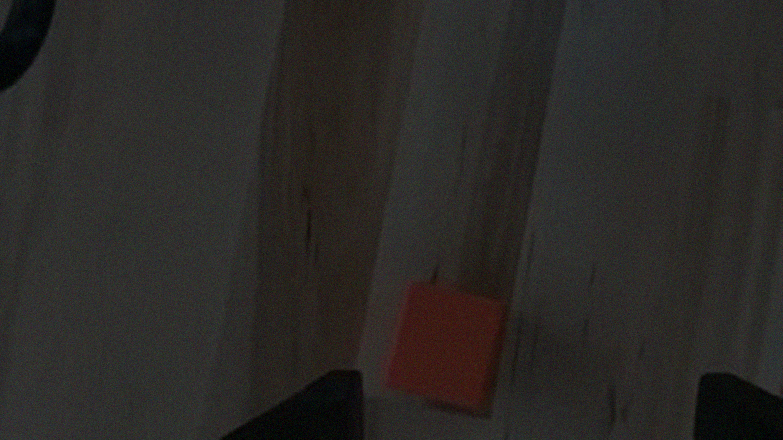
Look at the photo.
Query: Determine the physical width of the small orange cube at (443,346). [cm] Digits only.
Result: 3.0
